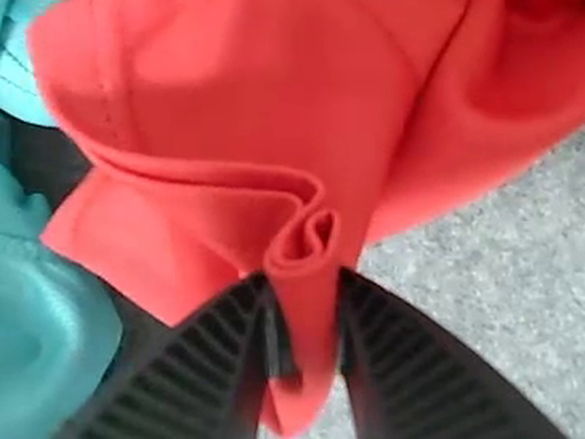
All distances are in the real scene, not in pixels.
Q1. how far apart the spot at pixel column 515, row 422 and the spot at pixel column 66, row 277
A1. 11.4 cm.

Q2. how far apart the spot at pixel column 80, row 426 and the spot at pixel column 130, row 380
A2. 1.0 cm.

Q3. how far apart the spot at pixel column 199, row 361 and the spot at pixel column 560, row 220
A3. 10.8 cm.

Q4. Of the spot at pixel column 82, row 342 and the spot at pixel column 80, row 426, which is a longer way from the camera?
A4. The spot at pixel column 82, row 342.

Q5. Please report how much more distance separates the camera from the spot at pixel column 66, row 277 than from the spot at pixel column 199, row 361.
A5. 6.6 cm.

Q6. Where along the depth axis is the spot at pixel column 130, row 380, counting from the camera?
A6. 10.1 cm.

Q7. Checking: how far is the spot at pixel column 560, row 220 from my camera right now?
A7. 17.6 cm.

Q8. Give the depth of the spot at pixel column 515, row 422 relative to the camera.
A8. 9.0 cm.

